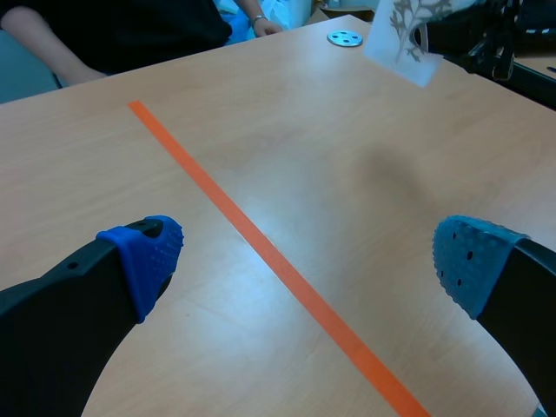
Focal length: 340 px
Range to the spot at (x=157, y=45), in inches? 31.4
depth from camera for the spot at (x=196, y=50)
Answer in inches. 34.1
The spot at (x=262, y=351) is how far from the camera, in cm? 29.6
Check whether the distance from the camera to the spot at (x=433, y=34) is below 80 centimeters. Yes.
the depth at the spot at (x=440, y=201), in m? 0.430
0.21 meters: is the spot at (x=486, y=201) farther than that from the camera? Yes.
